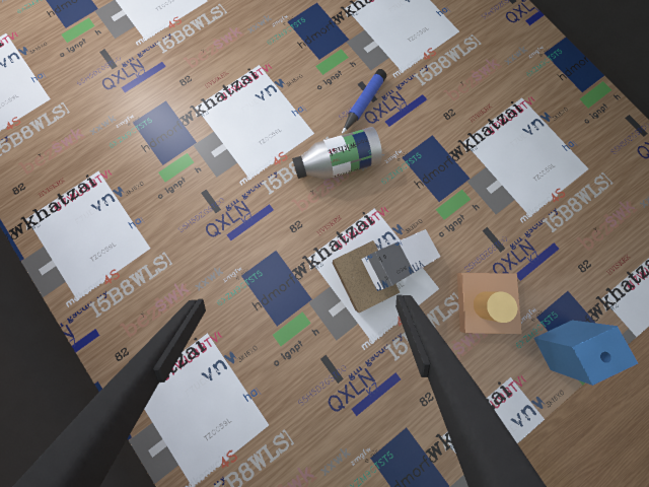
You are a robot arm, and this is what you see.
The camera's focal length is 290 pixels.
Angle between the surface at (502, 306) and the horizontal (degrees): 0
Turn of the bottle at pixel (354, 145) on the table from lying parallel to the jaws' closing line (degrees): 16
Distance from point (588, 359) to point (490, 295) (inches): 5.0
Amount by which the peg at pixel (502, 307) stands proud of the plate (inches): 1.3
